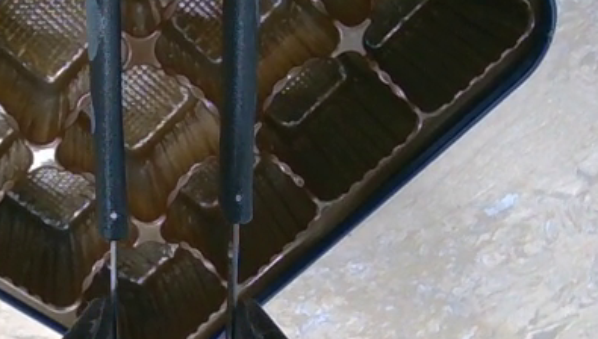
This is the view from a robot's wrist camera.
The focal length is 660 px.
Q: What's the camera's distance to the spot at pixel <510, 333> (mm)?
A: Roughly 362 mm from the viewpoint.
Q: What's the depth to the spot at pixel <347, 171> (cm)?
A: It's roughly 23.4 cm from the lens.
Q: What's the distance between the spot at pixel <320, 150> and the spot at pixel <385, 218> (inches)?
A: approx 2.8 in
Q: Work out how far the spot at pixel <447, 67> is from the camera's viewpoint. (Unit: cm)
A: Looks like 23.3 cm.
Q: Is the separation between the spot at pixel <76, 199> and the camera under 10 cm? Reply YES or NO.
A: NO.
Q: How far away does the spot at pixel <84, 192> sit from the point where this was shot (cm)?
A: Approximately 24.6 cm.
